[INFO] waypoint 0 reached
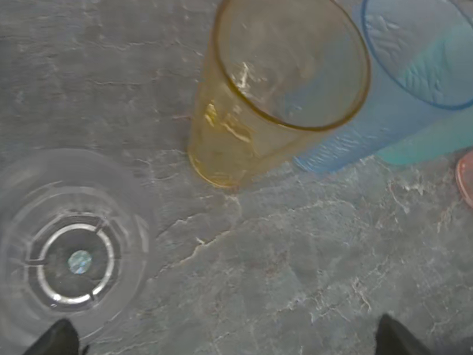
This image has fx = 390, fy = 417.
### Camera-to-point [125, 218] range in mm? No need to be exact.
I'd say 278 mm.

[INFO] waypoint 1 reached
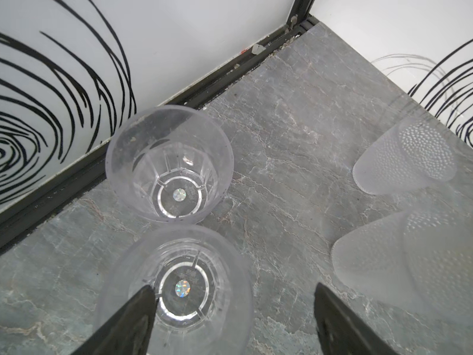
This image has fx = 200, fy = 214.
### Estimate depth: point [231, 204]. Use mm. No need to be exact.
About 229 mm.

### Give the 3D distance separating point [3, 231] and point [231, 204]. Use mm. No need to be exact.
It comes to 229 mm.

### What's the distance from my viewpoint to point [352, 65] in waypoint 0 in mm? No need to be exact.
It's roughly 199 mm from the lens.

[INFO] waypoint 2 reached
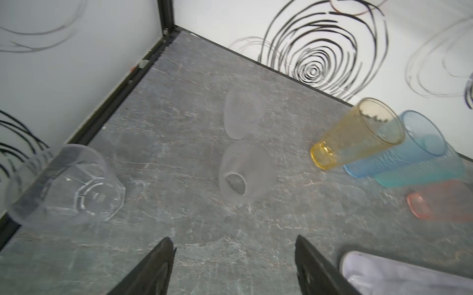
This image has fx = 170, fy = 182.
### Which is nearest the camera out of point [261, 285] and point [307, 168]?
Point [261, 285] is closer.

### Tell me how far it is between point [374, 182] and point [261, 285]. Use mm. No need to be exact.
About 339 mm apart.

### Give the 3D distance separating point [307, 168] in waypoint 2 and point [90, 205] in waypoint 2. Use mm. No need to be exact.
~394 mm

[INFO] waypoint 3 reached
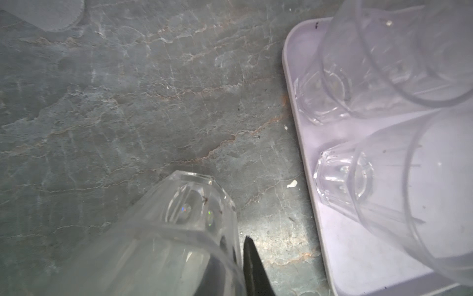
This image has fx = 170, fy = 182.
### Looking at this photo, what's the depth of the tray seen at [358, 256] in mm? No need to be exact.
167 mm, roughly.

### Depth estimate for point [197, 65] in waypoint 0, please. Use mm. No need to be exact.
Depth: 326 mm.

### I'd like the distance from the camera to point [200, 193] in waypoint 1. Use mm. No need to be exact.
Its depth is about 218 mm.

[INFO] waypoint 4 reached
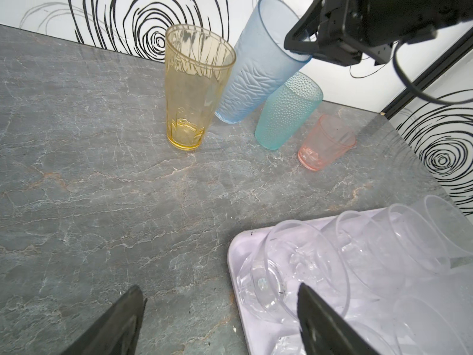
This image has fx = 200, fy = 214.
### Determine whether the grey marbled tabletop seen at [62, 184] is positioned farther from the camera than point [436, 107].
No.

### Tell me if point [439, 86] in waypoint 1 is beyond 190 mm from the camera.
Yes.

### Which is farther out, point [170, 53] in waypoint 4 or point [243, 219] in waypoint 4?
Point [243, 219] in waypoint 4, I'd say.

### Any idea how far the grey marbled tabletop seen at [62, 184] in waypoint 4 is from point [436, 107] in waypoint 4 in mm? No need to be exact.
Around 927 mm, point to point.

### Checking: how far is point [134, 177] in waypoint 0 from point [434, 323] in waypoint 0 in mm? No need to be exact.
My estimate is 255 mm.

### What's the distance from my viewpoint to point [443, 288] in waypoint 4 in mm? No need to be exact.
226 mm, roughly.

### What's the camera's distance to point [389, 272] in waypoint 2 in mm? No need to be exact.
About 308 mm from the camera.

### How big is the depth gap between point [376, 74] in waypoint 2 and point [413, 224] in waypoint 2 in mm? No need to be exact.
Roughly 82 mm.

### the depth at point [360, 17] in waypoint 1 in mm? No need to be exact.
Maybe 397 mm.

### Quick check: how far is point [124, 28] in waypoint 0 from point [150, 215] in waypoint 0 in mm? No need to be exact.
~150 mm

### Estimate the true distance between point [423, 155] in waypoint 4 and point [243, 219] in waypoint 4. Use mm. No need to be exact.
That's roughly 686 mm.

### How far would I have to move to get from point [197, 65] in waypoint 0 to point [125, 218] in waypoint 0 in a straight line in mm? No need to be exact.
Looks like 134 mm.

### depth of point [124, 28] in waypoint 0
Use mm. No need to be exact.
Point [124, 28] in waypoint 0 sits about 316 mm away.

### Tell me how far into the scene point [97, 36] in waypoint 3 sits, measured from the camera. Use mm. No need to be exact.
That's 159 mm.

